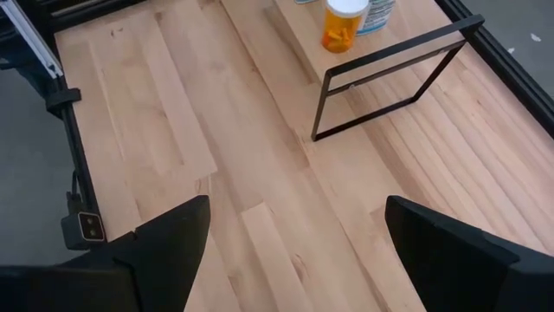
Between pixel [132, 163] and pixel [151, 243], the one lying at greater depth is pixel [132, 163].
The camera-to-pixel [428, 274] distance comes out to 8.3 cm.
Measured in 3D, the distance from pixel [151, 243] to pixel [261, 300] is 37.5 cm.
